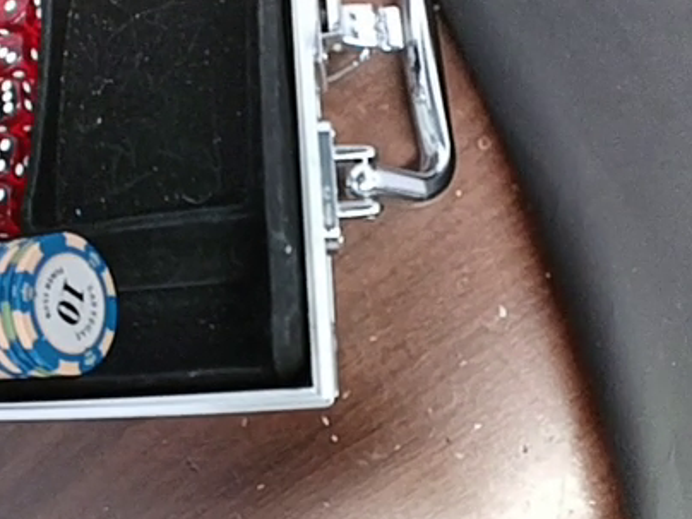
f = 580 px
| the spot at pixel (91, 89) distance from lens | 17.6 cm |
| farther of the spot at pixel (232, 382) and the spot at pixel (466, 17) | the spot at pixel (466, 17) |
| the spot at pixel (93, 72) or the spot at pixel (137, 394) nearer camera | the spot at pixel (137, 394) |
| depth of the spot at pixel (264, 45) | 14.1 cm |
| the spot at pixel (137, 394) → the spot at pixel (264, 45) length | 9.6 cm |
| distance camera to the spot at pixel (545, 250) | 16.8 cm |
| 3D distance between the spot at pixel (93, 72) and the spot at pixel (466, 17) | 12.3 cm |
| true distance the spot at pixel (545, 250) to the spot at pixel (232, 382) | 9.9 cm |
